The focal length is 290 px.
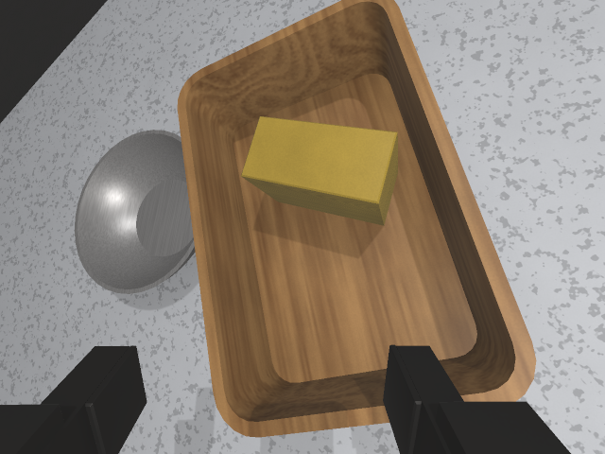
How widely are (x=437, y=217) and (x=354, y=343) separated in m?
0.092

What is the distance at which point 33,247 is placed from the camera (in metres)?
0.291

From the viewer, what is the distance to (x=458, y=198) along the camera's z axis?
124 millimetres

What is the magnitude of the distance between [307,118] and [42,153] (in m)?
0.297

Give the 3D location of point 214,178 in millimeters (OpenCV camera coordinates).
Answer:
(-57, -31, 190)

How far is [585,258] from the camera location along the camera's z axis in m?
0.155

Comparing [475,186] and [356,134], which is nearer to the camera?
[356,134]

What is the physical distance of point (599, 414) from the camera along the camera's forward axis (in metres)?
0.143

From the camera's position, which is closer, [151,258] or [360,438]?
[360,438]

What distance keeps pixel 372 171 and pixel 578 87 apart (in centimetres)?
14.2

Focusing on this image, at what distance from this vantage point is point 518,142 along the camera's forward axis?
0.175 metres

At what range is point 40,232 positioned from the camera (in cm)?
29.2

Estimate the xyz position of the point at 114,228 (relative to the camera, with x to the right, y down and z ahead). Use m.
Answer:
(-0.155, 0.001, 0.243)

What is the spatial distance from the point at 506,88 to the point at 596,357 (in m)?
0.156

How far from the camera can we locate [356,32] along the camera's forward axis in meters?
0.176

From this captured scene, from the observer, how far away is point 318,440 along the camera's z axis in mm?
179

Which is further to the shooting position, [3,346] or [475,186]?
[3,346]
